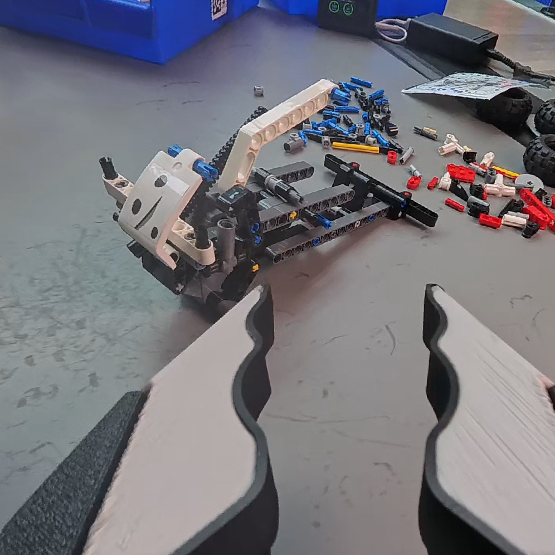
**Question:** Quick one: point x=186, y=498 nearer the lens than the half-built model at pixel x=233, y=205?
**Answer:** Yes.

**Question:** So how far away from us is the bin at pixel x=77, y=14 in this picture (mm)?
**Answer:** It's 477 mm away.

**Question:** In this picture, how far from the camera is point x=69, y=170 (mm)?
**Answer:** That's 343 mm.

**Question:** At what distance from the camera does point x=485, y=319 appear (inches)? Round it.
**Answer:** Maybe 10 in.

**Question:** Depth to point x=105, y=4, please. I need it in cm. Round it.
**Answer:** Roughly 46 cm from the viewpoint.

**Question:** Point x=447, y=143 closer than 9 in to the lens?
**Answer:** No.

